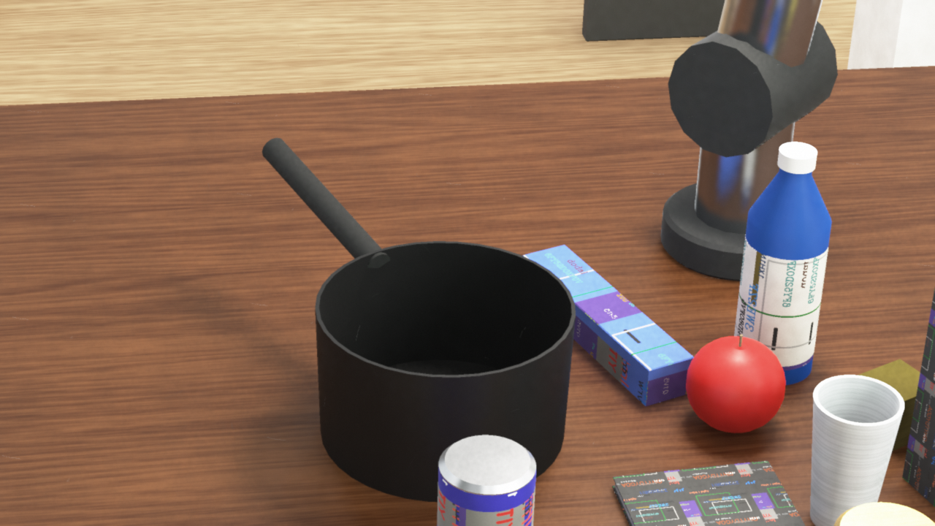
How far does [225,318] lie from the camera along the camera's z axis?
1.708 metres

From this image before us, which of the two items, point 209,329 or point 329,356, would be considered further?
point 209,329

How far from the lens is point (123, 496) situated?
1.486 meters

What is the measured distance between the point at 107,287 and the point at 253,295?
0.130m

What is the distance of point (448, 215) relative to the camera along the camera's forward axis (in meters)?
1.879

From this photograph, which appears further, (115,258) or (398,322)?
(115,258)

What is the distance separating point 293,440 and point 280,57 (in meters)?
2.229

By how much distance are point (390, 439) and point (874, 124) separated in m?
0.824

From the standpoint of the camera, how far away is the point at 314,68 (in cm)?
367.2

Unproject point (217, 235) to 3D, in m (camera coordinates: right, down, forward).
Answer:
(-0.232, -0.025, 1.833)

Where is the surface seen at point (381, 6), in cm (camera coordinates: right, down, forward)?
(-17.1, -51.0, 393.2)

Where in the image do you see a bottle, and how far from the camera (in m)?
(785, 264), 1.583 m

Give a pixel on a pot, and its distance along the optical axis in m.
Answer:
[432, 334], 1.641 m

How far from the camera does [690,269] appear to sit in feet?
5.910

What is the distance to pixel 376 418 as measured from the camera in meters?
1.466

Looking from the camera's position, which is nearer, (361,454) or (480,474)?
(480,474)

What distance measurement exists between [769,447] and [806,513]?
87mm

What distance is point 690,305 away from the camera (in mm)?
1749

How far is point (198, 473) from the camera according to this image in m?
1.514
